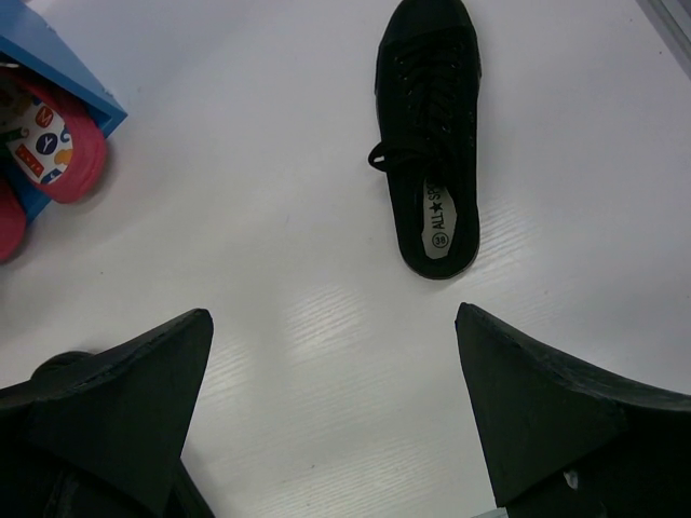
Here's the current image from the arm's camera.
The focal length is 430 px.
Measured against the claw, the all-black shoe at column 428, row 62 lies right.
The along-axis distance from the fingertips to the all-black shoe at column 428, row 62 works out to 25 centimeters.
